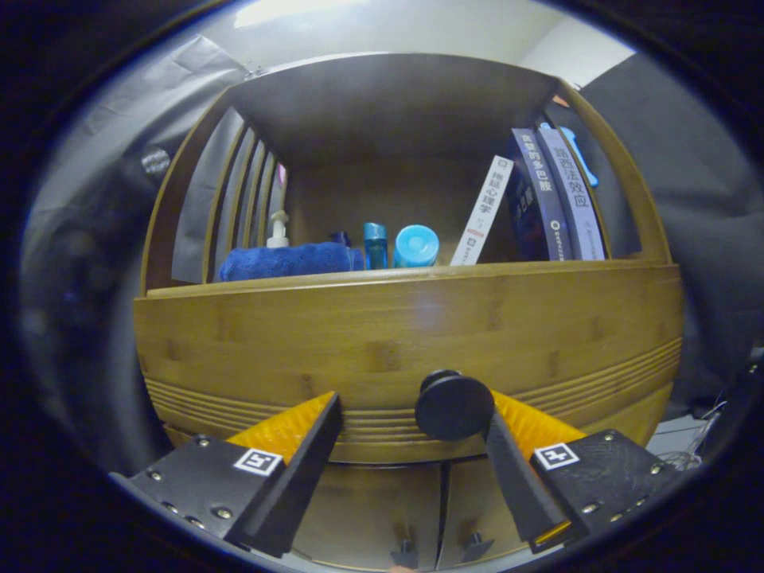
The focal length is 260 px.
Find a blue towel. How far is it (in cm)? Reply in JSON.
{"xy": [325, 257], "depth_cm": 28.8}
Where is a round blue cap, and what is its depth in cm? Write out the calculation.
Position in the image: (417, 243)
Endpoints: (395, 245), (438, 245)
Apparent size = 438 − 395 = 43 px
Actual size ≈ 3.1 cm
Distance = focal length × actual size / apparent size = 260 × 3.1 / 43 = 18.7 cm
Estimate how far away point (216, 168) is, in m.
0.512
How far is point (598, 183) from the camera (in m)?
0.642
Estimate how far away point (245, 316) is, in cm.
14.6
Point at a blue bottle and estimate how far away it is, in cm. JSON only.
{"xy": [374, 231], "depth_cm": 44.6}
